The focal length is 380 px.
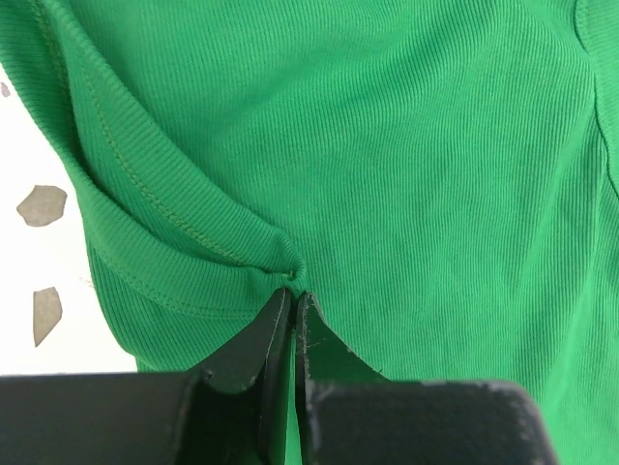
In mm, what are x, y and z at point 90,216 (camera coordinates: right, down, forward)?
(-81, -7, 135)

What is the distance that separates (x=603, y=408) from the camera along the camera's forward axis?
220 millimetres

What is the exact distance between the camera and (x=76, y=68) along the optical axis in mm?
126

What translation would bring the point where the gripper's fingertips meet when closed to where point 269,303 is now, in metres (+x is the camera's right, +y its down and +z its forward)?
(-0.007, -0.002, -0.024)

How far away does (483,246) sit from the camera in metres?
0.182

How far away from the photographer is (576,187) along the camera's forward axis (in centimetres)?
18.4

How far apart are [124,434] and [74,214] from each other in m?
0.143

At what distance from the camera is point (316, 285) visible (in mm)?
166

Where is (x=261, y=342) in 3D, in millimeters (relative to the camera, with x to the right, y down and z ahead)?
(-13, 26, 92)

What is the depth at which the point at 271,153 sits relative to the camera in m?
0.150

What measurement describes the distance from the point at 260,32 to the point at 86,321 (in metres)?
0.136

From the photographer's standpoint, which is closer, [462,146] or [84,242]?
[84,242]

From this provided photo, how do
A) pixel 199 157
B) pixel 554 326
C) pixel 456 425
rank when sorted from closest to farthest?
1. pixel 456 425
2. pixel 199 157
3. pixel 554 326

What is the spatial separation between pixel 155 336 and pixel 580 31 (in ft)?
0.737

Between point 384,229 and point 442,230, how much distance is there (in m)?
0.030

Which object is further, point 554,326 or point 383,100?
point 554,326

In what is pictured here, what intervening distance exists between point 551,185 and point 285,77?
5.32 inches

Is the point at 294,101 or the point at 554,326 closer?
the point at 294,101

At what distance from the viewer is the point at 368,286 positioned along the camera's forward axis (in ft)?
0.563

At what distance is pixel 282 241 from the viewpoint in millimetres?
154

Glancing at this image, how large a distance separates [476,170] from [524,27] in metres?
0.063

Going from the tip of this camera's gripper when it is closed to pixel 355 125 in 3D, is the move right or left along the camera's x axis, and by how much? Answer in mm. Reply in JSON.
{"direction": "right", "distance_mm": 24}

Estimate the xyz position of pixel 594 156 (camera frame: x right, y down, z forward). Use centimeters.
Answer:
(13.6, -3.8, 18.1)

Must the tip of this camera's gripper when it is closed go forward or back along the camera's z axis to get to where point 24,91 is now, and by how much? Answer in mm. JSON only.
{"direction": "back", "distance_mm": 26}

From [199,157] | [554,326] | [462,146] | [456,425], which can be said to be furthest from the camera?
[554,326]

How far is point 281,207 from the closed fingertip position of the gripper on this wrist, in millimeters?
38

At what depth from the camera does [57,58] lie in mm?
129
